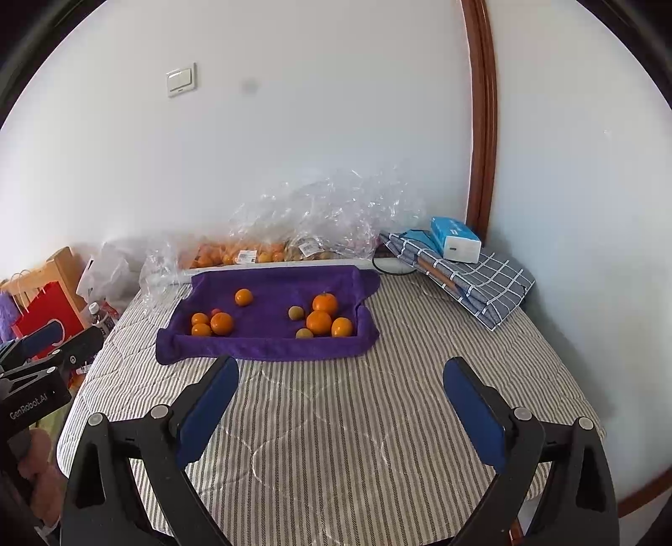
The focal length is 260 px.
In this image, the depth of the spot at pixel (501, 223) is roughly 60.3 centimeters.
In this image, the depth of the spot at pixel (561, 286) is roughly 40.4 centimeters.
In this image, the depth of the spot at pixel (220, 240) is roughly 66.6 centimeters.
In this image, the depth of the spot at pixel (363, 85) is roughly 49.6 centimeters.
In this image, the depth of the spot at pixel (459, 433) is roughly 25.8 centimeters.
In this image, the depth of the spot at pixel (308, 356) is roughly 36.7 centimeters.
